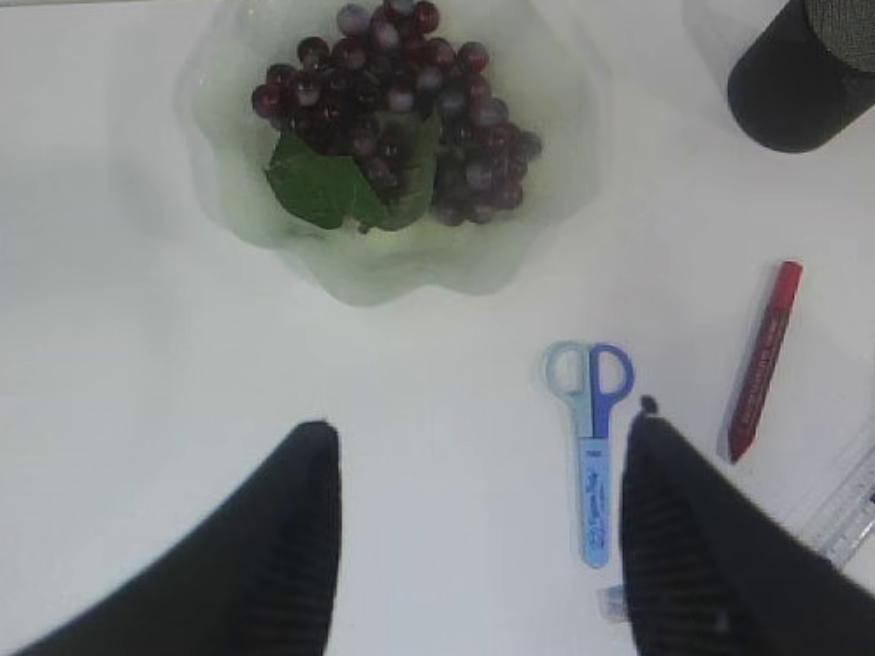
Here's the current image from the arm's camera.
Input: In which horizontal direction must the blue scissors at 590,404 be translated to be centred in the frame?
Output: left
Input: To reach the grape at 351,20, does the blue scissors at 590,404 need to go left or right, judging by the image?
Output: left
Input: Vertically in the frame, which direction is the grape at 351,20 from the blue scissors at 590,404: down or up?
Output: up
